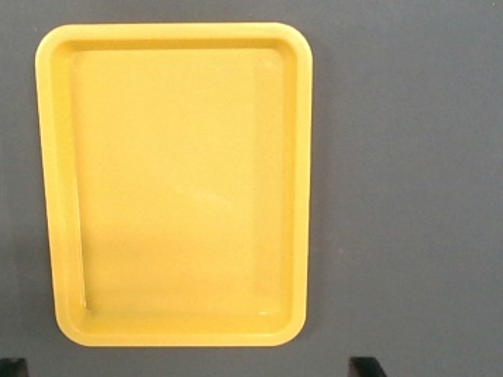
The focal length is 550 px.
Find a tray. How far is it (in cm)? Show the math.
Location: (176, 123)
Endpoints: (173, 24), (173, 345)
Apparent span = 345 - 24 = 321 px
Physical span: about 33.0 cm
Depth = focal length * physical span / apparent span = 550 * 33.0 / 321 = 56.5 cm
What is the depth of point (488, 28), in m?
0.536
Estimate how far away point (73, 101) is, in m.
0.555
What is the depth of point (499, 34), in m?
0.537
